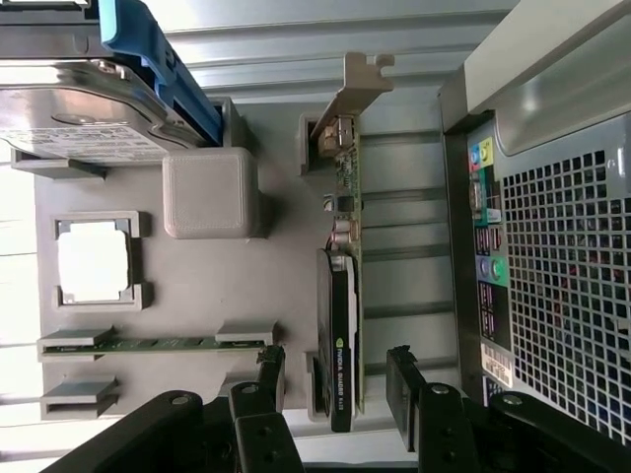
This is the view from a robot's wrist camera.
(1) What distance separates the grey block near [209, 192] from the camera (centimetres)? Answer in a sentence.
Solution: The distance between the lens and the grey block near [209, 192] is 12.2 centimeters.
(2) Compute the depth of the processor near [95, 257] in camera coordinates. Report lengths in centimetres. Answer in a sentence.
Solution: The camera sees the processor near [95, 257] at a depth of 24.5 centimeters.
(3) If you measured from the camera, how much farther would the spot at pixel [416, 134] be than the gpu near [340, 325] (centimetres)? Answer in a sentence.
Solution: The front-to-back separation from the gpu near [340, 325] back to the spot at pixel [416, 134] is 8.0 centimeters.
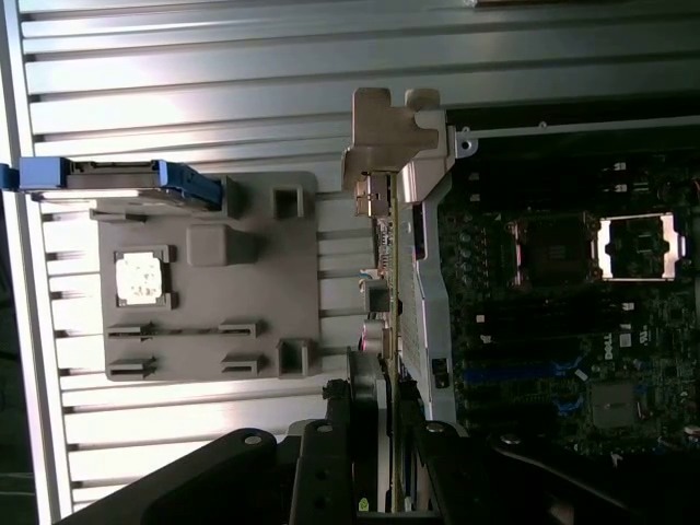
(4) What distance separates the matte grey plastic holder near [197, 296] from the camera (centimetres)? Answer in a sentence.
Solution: The distance between the lens and the matte grey plastic holder near [197, 296] is 43.5 centimeters.
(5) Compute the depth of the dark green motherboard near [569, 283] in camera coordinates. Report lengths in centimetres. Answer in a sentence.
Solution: The camera sees the dark green motherboard near [569, 283] at a depth of 42.6 centimeters.
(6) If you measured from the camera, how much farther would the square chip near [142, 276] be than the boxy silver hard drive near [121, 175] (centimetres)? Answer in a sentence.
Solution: The front-to-back separation from the boxy silver hard drive near [121, 175] back to the square chip near [142, 276] is 13.6 centimeters.
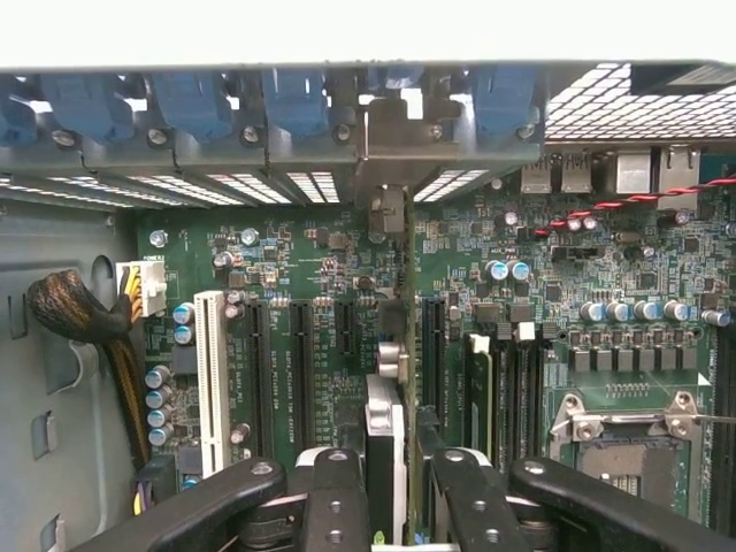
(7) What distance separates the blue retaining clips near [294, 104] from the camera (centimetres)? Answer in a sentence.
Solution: The distance between the lens and the blue retaining clips near [294, 104] is 8.7 centimeters.
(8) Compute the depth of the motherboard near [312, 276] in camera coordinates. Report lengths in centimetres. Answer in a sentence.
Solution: The camera sees the motherboard near [312, 276] at a depth of 21.1 centimeters.
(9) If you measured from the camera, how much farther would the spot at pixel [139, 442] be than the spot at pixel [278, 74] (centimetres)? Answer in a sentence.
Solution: The front-to-back separation from the spot at pixel [278, 74] back to the spot at pixel [139, 442] is 12.6 centimeters.
